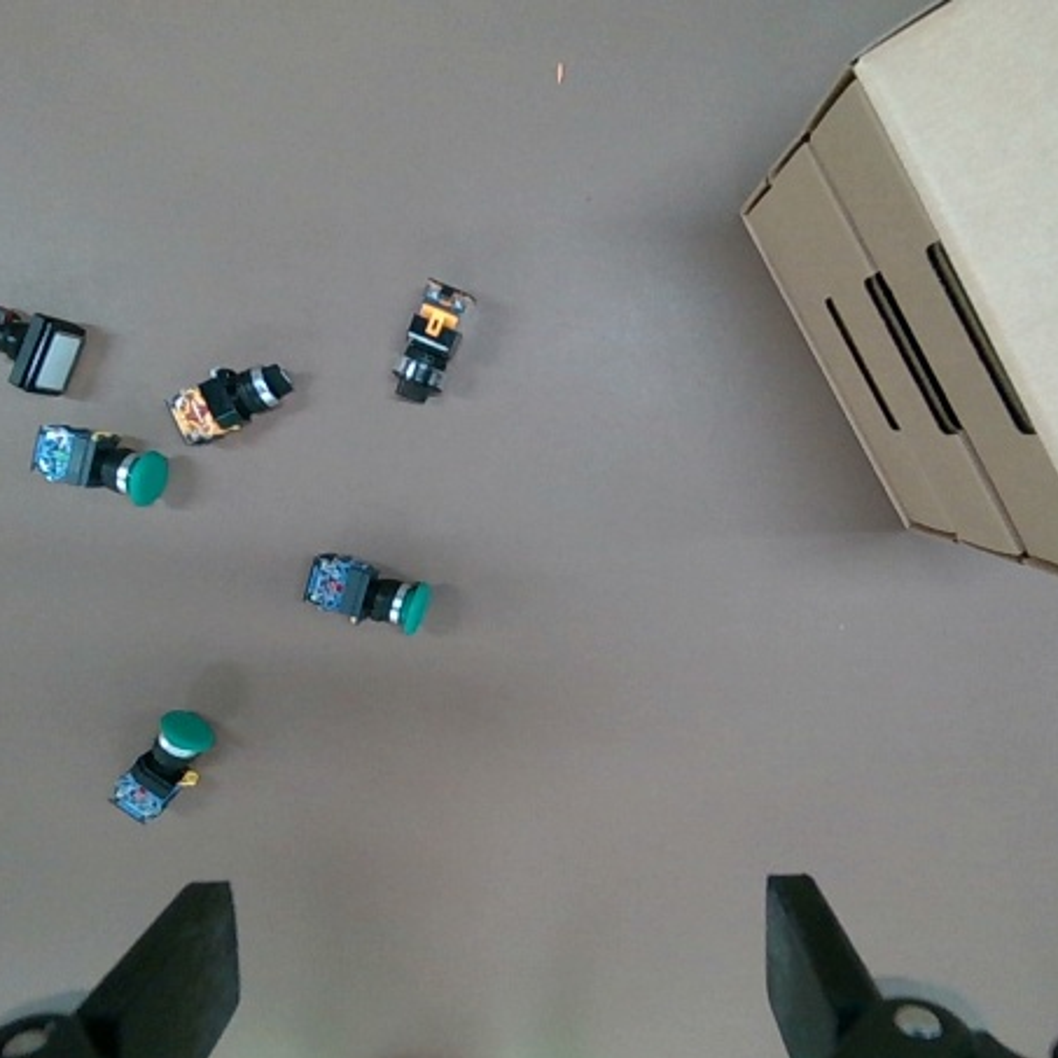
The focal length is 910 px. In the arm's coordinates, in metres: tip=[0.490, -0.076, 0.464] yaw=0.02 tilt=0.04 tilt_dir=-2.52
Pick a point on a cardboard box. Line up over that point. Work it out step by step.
Cardboard box: at (1031, 227)
Going straight down, the gripper lands at: (564, 555)
Error right in the image: about 0.190 m
Error up in the image: about 0.161 m
Image right, in the arm's axes = (cos(yaw), sin(yaw)) = (cos(0.02), sin(0.02)) = (1.000, 0.020)
Image up, in the arm's axes = (-sin(yaw), cos(yaw)) = (-0.020, 1.000)
Move = error right * image right + error up * image up = 0.190 * (1.000, 0.020) + 0.161 * (-0.020, 1.000) = (0.187, 0.165) m
Goal = tip + move = (0.490, -0.076) + (0.187, 0.165) = (0.677, 0.089) m
Length of the move = sqrt(0.187^2 + 0.165^2) = 0.249 m
Lined up already (within 0.02 m)? 0.249 >= 0.02, so no
